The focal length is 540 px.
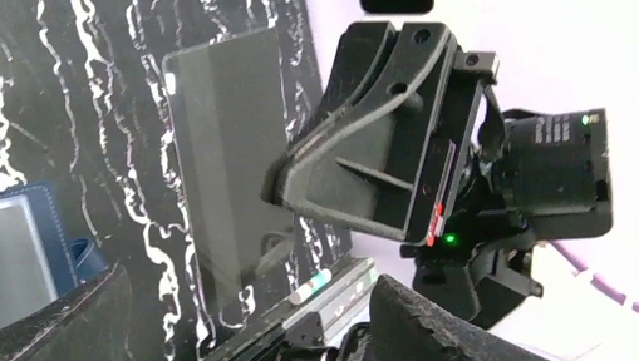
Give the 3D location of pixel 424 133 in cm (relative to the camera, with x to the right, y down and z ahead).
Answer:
(4.6, -2.0, 25.0)

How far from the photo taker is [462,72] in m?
0.267

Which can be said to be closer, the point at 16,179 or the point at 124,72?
the point at 16,179

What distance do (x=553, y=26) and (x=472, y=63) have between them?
1.491 feet

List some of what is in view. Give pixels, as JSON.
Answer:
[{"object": "grey card", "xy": [227, 169]}]

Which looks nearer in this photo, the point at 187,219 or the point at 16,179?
the point at 16,179

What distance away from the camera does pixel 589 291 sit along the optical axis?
377mm

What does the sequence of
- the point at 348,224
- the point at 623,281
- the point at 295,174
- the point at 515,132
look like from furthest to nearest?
1. the point at 623,281
2. the point at 515,132
3. the point at 348,224
4. the point at 295,174

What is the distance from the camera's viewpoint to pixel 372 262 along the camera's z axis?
830 millimetres

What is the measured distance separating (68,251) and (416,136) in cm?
23.1

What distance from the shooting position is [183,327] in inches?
17.80

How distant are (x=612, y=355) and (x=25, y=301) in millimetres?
378

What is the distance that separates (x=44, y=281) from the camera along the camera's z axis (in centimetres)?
33.2

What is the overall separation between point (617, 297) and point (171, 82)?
0.383m

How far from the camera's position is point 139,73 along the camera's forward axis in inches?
17.49

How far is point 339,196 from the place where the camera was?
223 millimetres

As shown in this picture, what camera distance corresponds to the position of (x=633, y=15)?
63.1 cm

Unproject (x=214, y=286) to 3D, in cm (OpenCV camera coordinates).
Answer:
(-9.9, 9.9, 49.6)
